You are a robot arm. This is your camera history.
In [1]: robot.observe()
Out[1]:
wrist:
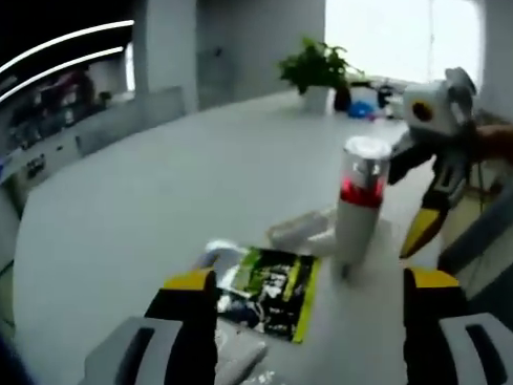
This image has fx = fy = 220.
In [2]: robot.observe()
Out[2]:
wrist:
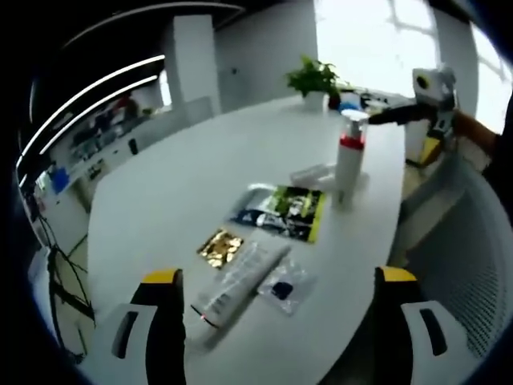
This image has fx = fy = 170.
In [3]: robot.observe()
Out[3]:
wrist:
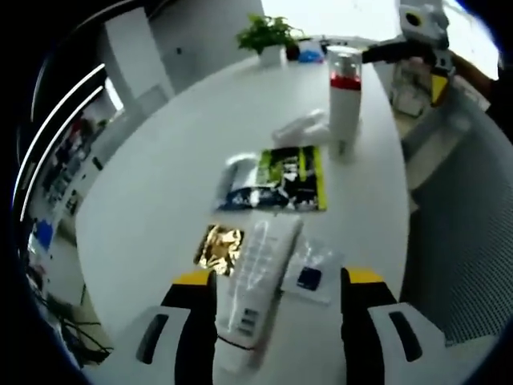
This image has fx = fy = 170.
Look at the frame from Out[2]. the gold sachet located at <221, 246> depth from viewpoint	0.248m.
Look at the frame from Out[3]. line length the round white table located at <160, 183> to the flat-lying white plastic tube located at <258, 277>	0.291m.
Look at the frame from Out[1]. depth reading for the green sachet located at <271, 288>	0.241m.
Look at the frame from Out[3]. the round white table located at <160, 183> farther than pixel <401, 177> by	0.100m.
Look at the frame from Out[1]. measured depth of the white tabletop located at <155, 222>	0.369m.
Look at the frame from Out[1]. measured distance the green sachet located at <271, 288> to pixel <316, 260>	0.069m.
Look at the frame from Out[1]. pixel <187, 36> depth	2.156m.
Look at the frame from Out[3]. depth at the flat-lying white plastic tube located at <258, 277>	0.151m.
